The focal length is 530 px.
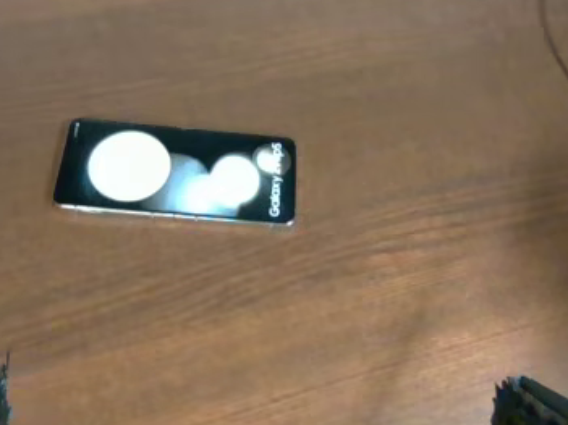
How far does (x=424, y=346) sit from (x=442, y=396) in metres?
0.032

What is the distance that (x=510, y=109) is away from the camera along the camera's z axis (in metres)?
0.442

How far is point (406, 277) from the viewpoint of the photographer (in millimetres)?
364

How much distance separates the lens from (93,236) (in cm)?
34.7

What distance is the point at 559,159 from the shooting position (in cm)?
42.5

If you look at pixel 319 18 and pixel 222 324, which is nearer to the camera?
pixel 222 324

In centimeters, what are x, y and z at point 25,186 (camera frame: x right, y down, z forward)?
(-18.0, -1.8, 35.6)

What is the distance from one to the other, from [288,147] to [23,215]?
191 mm

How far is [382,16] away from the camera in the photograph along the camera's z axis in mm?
470

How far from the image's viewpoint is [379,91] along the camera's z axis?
0.432 metres

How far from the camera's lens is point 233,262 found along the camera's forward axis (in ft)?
1.157

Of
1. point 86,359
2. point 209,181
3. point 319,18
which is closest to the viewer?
point 86,359

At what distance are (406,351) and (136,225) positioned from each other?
0.648 feet

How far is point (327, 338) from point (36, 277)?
0.628 ft

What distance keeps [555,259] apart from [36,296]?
35.8cm

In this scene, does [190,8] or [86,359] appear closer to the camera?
[86,359]

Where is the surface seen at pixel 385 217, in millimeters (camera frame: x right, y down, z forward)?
(73, 4, 382)

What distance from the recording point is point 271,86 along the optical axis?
421 mm

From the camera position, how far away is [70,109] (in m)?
0.388

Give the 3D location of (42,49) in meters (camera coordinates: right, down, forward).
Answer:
(-0.192, -0.130, 0.408)

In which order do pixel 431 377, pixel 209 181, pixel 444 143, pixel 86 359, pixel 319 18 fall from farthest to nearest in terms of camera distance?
1. pixel 319 18
2. pixel 444 143
3. pixel 209 181
4. pixel 431 377
5. pixel 86 359

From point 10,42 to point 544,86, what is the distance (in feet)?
1.454

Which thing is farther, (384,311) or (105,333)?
(384,311)
